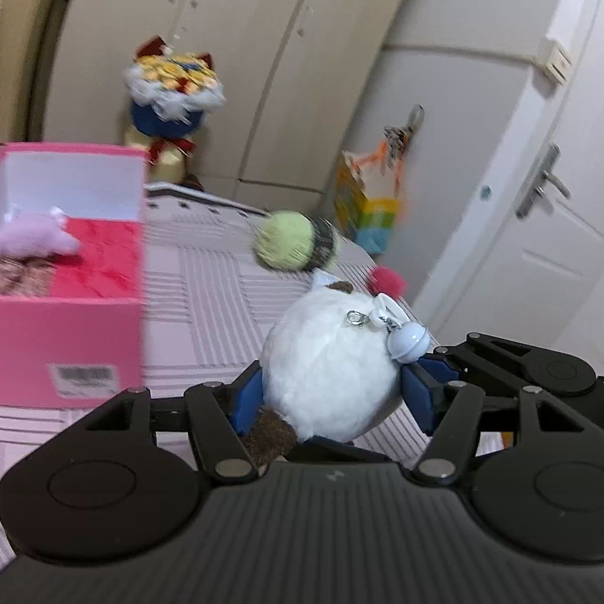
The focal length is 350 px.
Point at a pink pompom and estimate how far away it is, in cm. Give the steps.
Position in the image: (387, 281)
Edge pixels: (369, 277), (405, 288)
Apparent span = √((405 - 369)² + (288 - 277)²) = 38 px
Physical span ≈ 5.8 cm
Depth = focal length · physical span / apparent span = 350 · 5.8 / 38 = 53.4 cm
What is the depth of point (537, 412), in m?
0.075
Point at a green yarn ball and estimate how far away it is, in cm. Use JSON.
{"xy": [290, 242], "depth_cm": 43.1}
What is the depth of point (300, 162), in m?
1.217
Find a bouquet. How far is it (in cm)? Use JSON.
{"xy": [171, 107], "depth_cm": 65.1}
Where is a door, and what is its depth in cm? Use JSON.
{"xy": [558, 199], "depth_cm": 83.6}
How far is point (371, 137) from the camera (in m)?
1.124
